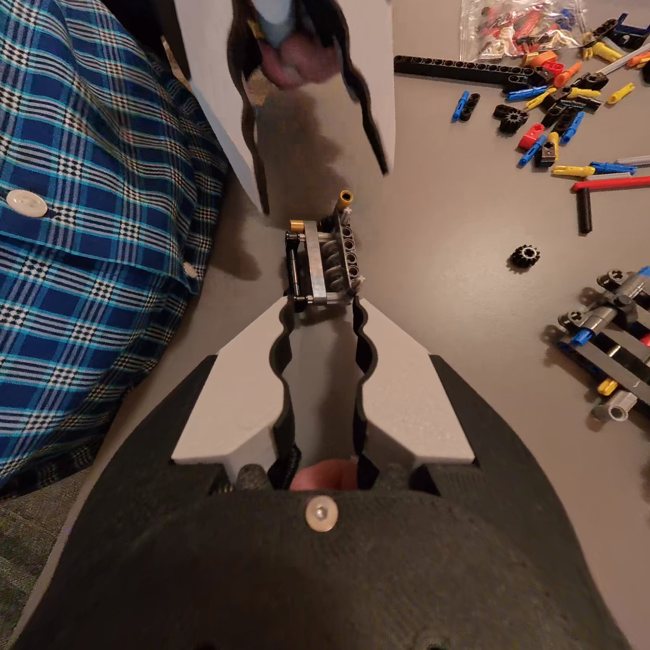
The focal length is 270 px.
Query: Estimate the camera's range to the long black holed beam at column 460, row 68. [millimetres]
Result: 208 mm
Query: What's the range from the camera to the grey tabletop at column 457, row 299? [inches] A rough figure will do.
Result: 6 in
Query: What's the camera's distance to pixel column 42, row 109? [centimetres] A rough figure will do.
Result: 11 cm
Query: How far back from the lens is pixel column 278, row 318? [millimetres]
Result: 112 mm
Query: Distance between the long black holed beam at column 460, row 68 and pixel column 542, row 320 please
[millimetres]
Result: 201 mm
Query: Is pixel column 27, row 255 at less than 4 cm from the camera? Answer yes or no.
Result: no
